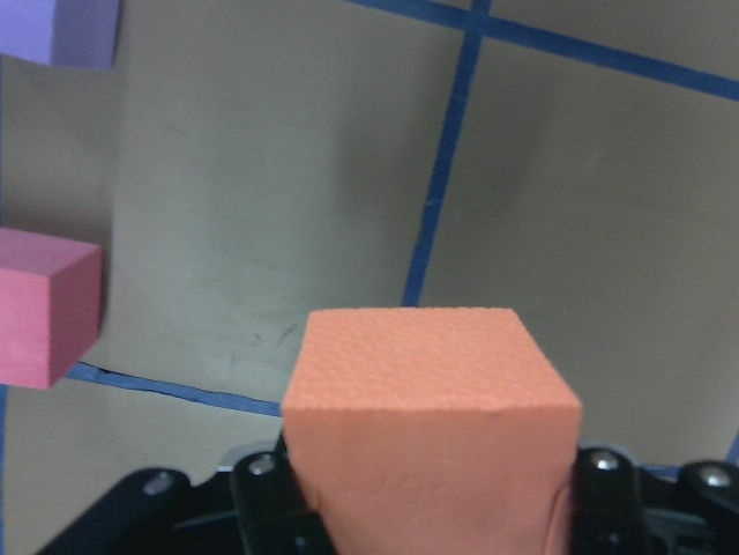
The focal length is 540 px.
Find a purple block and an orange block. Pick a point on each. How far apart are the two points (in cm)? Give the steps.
Purple block: at (71, 34), depth ≈ 23.1 cm
Orange block: at (432, 424), depth ≈ 10.7 cm
Difference in the image plane ≈ 19.5 cm
Depth difference = 23.1 - 10.7 = 12.4 cm
Straight-line distance = sqrt(difference in the image plane^2 + depth difference^2) = sqrt(19.5^2 + 12.4^2) = 23.1 cm
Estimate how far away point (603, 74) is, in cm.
28.7
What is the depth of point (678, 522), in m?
0.093
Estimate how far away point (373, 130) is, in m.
0.291
